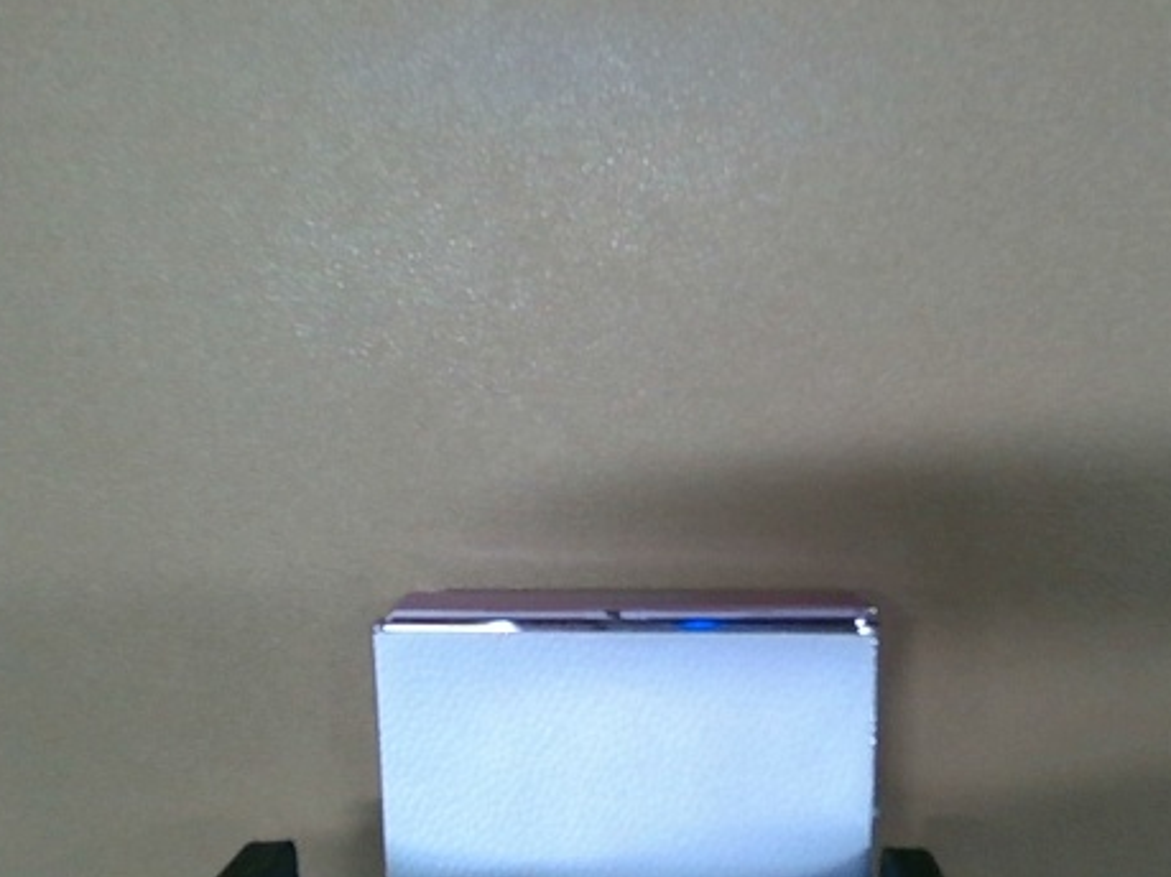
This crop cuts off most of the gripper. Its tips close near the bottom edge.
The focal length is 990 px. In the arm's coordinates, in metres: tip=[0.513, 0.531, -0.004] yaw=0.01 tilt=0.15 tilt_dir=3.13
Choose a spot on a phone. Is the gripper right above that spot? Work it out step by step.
Phone: at (628, 855)
Where the gripper would land: (599, 872)
Gap right in the image ~ 0.009 m
Gap up in the image ~ 0.012 m
Image right, in the arm's axes = (cos(yaw), sin(yaw)) = (cos(0.01), sin(0.01)) = (1.000, 0.010)
Image up, in the arm's axes = (-sin(yaw), cos(yaw)) = (-0.010, 1.000)
Move = gap right * image right + gap up * image up = 0.009 * (1.000, 0.010) + 0.012 * (-0.010, 1.000) = (0.009, 0.012) m
Target = tip + move = (0.513, 0.531) + (0.009, 0.012) = (0.522, 0.543) m
Distance to move = sqrt(0.009**2 + 0.012**2) = 0.015 m
Lined up (within 0.02 m)? 0.015 < 0.02, so yes
